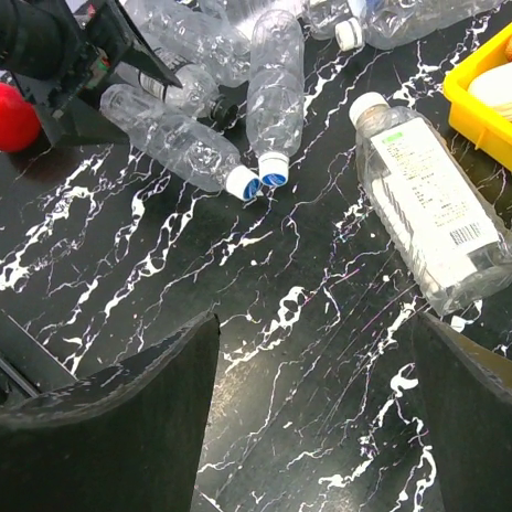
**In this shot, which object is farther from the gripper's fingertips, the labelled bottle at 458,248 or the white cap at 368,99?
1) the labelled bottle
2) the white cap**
2

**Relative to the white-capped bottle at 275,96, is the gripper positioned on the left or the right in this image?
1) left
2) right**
2

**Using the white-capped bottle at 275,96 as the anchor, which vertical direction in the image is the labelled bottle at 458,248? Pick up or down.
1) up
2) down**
2

